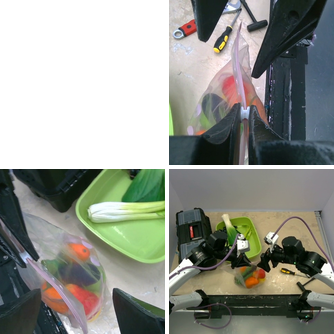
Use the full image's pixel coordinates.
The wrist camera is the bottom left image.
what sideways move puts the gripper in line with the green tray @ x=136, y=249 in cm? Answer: Right by 17 centimetres.
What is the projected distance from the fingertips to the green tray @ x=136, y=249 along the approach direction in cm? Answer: 24 centimetres.
